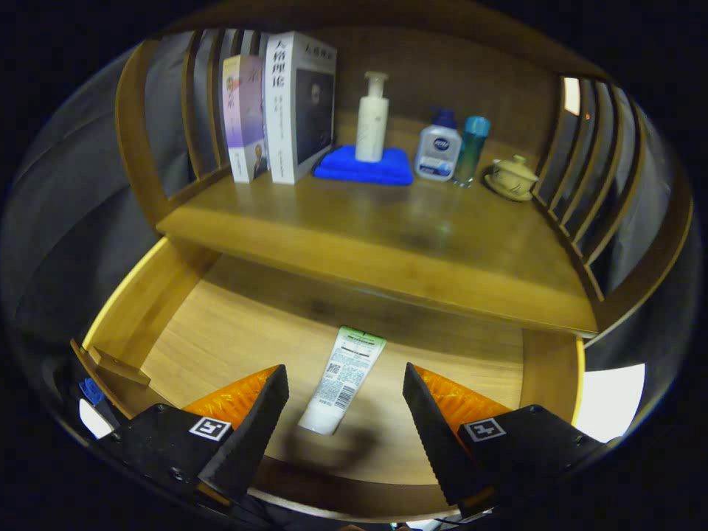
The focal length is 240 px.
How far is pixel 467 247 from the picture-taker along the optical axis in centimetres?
22.6

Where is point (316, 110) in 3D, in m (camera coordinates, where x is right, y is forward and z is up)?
(-0.052, 0.273, 0.253)

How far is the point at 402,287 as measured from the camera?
0.182m

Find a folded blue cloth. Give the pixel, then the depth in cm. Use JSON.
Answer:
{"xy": [362, 167], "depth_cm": 30.7}

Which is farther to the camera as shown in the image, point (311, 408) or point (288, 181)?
point (288, 181)

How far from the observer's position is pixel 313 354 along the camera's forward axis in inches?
9.42

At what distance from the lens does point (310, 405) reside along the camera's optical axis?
0.189 m

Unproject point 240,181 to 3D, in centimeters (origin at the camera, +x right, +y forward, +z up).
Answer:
(-16.3, 30.4, 14.2)

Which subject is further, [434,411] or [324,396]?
[324,396]

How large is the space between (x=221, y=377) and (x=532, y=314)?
31.7cm

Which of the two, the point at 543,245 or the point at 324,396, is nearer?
the point at 324,396

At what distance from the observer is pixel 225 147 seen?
0.289 metres

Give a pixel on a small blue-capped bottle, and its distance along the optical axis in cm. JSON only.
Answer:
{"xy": [438, 147], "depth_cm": 29.3}

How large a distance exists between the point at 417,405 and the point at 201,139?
1.320 feet

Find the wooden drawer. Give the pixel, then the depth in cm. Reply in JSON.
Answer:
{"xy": [199, 332], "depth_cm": 24.1}

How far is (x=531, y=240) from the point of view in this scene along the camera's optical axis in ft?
0.822

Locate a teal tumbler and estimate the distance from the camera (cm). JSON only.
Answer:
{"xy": [473, 147], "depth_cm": 28.6}

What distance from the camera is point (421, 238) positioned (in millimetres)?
231

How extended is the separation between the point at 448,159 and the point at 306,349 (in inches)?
13.65

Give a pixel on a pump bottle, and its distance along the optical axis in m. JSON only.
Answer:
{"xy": [372, 118], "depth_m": 0.285}

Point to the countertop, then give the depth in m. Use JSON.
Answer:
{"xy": [383, 243], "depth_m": 0.221}

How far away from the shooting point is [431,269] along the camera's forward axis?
0.654 ft

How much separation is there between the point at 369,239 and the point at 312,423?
0.206 meters
